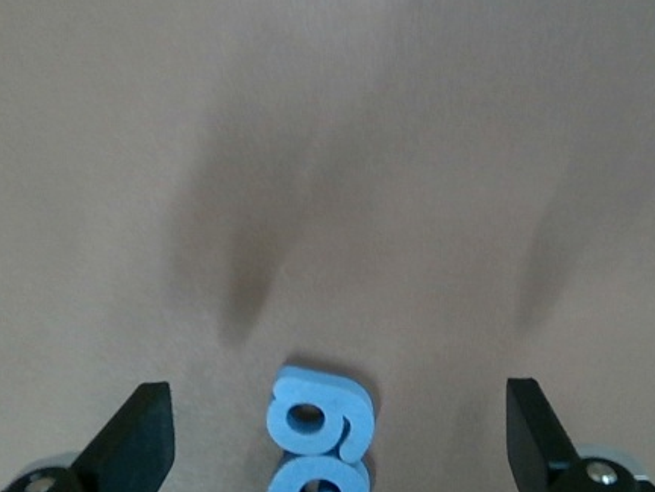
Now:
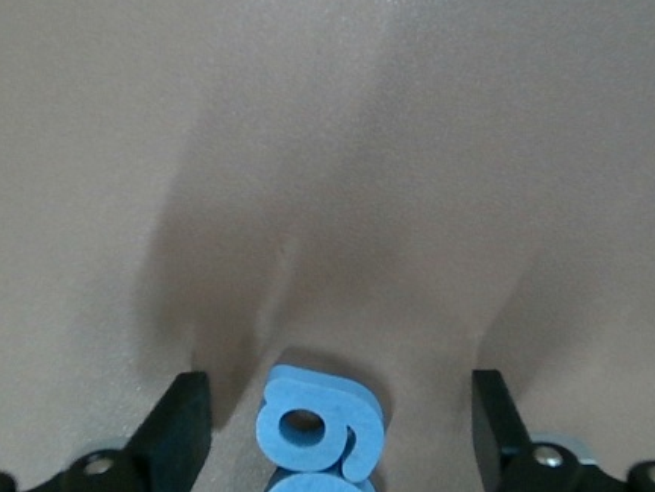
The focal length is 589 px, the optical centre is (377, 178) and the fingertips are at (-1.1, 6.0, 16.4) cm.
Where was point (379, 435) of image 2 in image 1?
[370, 423]
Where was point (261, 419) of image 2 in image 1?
[271, 412]
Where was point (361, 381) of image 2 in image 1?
[354, 379]
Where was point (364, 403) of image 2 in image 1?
[357, 397]
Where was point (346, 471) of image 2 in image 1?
[342, 454]
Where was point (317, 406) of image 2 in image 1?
[318, 400]
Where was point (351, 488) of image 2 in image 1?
[346, 467]
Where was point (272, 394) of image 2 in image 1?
[280, 390]
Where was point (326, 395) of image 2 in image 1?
[325, 391]
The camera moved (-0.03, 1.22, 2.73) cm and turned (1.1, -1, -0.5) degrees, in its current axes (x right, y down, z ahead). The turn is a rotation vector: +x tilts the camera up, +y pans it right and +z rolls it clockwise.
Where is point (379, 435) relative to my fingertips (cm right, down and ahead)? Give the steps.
Same point in image 1: (370, 423)
Lens distortion: small
Corrected for the turn = (370, 423) rotated by (-1.1, 1, 0.5) degrees = (378, 436)
Disparity in x = 378 - 379 = -1 px, too small to triangulate
Depth by eye ~ 14.9 cm
Right of the camera = (x - centre x) * depth / focal length = (379 - 377) * 14.9 / 589 = 0.1 cm
Down from the camera = (y - centre y) * depth / focal length = (435 - 178) * 14.9 / 589 = 6.5 cm
Offset = (right, down, depth) - fingertips = (0.1, 6.5, 14.9) - (-1.1, 6.0, 16.4) = (1.2, 0.5, -1.5) cm
Between the fingers? yes
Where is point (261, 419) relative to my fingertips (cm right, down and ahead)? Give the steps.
Same point in image 1: (271, 412)
Lens distortion: small
Corrected for the turn = (271, 412) rotated by (-1.1, 1, 0.5) degrees = (279, 424)
Disparity in x = 279 - 261 = 18 px
Pixels from centre = 279 - 377 = -98 px
Depth = (focal length * move right - pixels from centre * move ahead) / disparity = (589 * (-0.03) - (-98) * 2.73) / 18 = (-17.67 - (-267.54)) / 18 = 249.87 / 18 = 13.9 cm
Right of the camera = (x - centre x) * depth / focal length = (261 - 377) * 13.9 / 589 = -2.7 cm
Down from the camera = (y - centre y) * depth / focal length = (419 - 178) * 13.9 / 589 = 5.7 cm
Offset = (right, down, depth) - fingertips = (-2.7, 5.7, 13.9) - (-1.1, 6.0, 16.4) = (-1.6, -0.3, -2.5) cm
Between the fingers? yes
